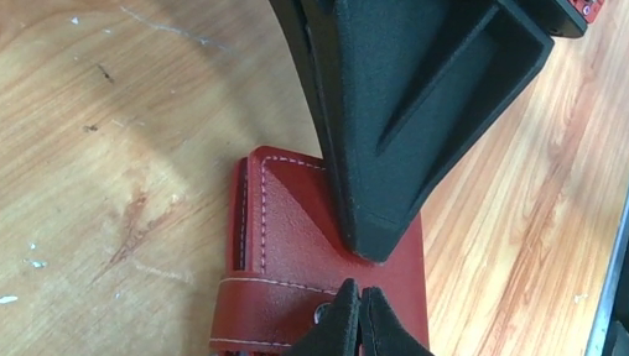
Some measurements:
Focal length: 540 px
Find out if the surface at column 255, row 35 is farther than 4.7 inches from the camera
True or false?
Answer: True
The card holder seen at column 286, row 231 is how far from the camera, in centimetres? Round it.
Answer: 15 centimetres
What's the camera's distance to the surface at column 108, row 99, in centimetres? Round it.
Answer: 17 centimetres
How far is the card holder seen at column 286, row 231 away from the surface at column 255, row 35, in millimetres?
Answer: 87 millimetres
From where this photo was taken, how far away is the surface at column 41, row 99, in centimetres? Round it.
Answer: 16 centimetres
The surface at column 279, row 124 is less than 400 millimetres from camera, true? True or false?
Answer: True
